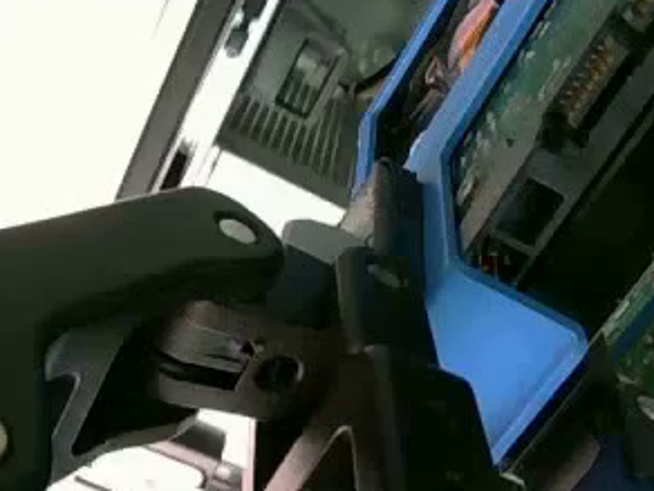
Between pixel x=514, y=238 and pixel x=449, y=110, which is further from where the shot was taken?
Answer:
pixel x=449, y=110
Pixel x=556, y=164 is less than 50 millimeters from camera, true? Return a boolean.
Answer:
false
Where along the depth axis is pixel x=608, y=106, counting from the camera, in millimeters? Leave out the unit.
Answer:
124
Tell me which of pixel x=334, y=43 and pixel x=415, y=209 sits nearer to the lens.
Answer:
pixel x=415, y=209
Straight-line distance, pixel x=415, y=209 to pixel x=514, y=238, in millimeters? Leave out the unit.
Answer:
20
